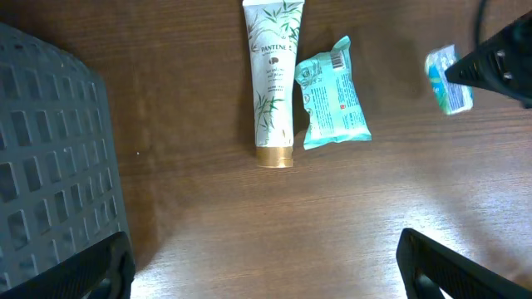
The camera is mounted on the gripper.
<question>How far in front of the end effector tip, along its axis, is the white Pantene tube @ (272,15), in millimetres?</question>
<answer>Approx. 295 millimetres</answer>
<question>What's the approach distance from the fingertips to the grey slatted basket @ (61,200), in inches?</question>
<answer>Approx. 5.0 inches</answer>
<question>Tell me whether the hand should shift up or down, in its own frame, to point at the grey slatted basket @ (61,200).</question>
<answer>Down</answer>
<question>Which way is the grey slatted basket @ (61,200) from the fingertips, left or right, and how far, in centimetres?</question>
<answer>18.5 centimetres left</answer>
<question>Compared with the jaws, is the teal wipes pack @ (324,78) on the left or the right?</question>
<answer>Right</answer>
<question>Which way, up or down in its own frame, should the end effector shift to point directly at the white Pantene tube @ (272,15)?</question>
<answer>Up</answer>
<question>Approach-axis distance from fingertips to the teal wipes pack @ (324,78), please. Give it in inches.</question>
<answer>Approx. 10.2 inches</answer>
